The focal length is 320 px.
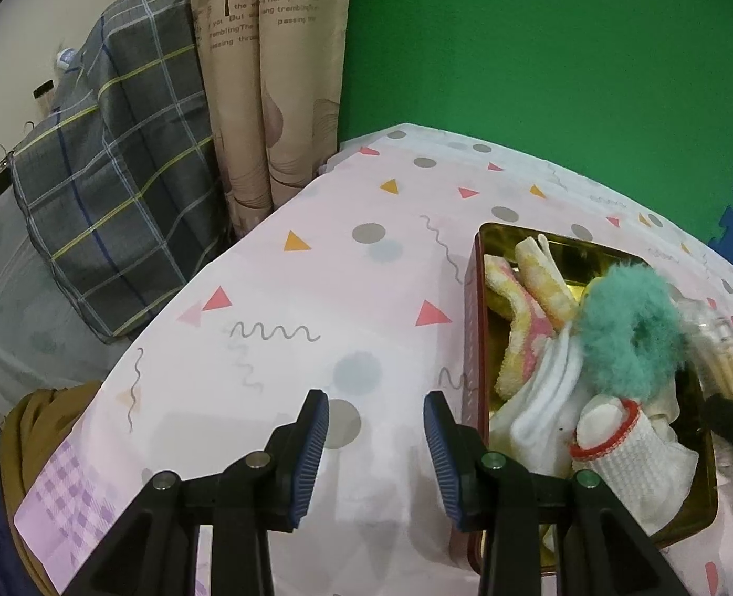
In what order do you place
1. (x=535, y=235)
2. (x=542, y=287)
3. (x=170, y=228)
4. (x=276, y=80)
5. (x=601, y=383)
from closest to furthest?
(x=601, y=383) < (x=542, y=287) < (x=535, y=235) < (x=276, y=80) < (x=170, y=228)

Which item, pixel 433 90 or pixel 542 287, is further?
pixel 433 90

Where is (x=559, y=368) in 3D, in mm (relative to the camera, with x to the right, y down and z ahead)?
(98, 35, 140)

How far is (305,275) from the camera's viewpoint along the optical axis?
26.7 cm

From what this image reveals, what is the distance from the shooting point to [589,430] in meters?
0.116

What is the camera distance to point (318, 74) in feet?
1.323

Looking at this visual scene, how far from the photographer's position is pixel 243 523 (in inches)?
2.10

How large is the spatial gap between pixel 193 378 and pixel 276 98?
1.142 ft

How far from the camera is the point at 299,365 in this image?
0.691 feet

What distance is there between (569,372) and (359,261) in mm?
189

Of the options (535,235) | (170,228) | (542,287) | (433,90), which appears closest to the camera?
(542,287)

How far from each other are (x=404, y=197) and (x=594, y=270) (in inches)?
8.37

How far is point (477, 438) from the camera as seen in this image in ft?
0.284

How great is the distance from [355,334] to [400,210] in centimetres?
16.1

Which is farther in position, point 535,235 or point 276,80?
point 276,80

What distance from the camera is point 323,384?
7.91 inches

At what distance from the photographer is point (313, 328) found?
23.1 cm

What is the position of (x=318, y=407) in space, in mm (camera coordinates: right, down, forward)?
(-17, 39, 108)

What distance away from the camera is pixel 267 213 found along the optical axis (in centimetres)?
47.8

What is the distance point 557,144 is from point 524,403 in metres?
0.477

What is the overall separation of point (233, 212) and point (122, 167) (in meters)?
0.232

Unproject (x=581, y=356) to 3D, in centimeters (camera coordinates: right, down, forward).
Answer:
(11.4, 3.0, 14.2)

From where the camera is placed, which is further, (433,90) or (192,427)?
(433,90)
